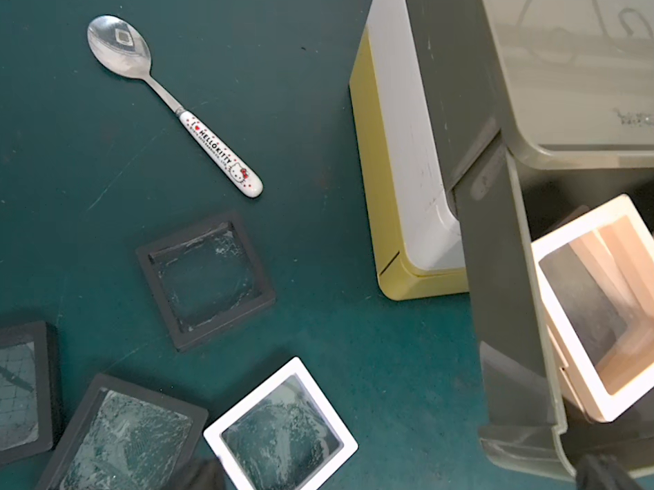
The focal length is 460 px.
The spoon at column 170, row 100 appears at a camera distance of 14.8 in.
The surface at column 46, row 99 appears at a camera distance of 14.5 in.
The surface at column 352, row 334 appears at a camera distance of 13.5 in.
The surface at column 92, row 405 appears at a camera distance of 11.8 in.
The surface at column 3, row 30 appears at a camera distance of 15.0 in.
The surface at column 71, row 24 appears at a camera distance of 15.4 in.
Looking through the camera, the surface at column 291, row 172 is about 14.8 in away.
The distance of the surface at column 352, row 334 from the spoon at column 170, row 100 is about 8.5 in.
